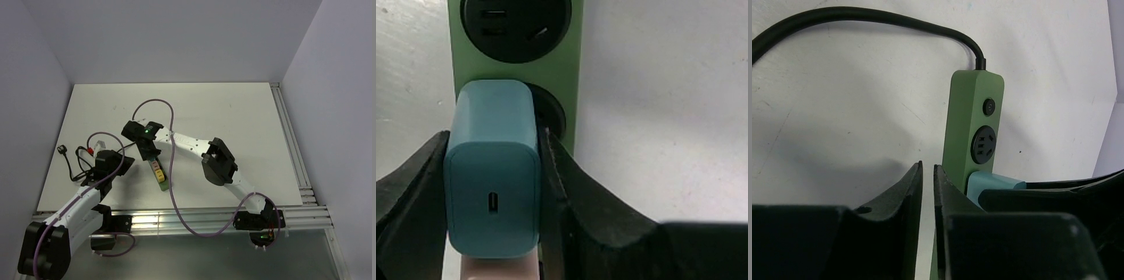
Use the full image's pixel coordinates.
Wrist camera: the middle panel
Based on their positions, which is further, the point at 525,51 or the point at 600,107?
the point at 600,107

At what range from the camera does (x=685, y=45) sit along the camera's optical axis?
0.186 meters

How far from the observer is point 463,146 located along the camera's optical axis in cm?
12.0

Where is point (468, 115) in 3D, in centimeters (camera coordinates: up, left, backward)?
(0.7, 2.8, -13.1)

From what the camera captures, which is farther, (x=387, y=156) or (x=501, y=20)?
(x=387, y=156)

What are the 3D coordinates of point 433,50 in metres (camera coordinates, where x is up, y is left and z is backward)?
(0.036, 0.053, -0.176)

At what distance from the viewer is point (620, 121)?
0.205 metres

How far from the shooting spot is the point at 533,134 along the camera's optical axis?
0.127 metres

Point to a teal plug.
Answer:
(492, 186)

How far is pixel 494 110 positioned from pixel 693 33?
0.313 ft

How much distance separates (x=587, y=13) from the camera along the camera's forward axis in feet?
0.570

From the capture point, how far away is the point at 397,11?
0.165m

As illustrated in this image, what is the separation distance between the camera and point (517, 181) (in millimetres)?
99

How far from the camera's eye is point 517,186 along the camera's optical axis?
0.315ft

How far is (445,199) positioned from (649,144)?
14.1cm

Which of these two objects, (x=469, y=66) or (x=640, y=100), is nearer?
(x=469, y=66)

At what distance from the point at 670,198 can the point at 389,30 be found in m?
0.156
